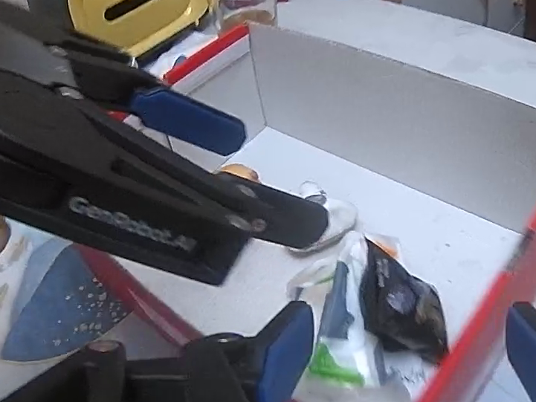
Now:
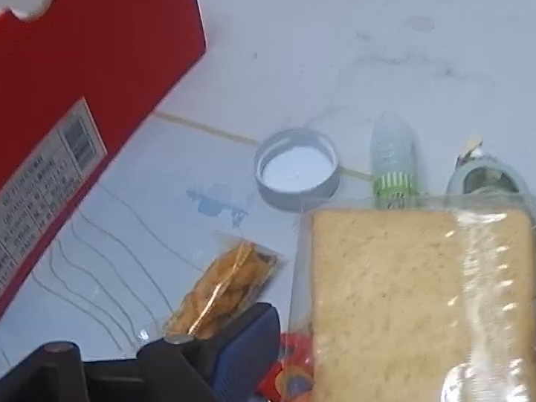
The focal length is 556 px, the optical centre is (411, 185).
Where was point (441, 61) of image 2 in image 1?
out of view
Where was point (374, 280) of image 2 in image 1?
out of view
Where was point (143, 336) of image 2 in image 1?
out of view
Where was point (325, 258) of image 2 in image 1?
out of view
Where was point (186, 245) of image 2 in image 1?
out of view
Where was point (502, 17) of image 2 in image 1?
out of view
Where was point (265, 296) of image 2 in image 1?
out of view
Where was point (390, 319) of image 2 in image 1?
out of view
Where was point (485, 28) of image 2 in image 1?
out of view
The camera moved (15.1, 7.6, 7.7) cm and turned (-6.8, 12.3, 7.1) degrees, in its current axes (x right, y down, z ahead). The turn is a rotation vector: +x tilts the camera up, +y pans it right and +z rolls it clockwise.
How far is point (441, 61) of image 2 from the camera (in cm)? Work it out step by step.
Match in image 1: out of view, so can't triangulate
Estimated depth ≈ 32.2 cm
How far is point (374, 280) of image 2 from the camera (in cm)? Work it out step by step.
Match in image 1: out of view, so can't triangulate
Estimated depth ≈ 14.1 cm
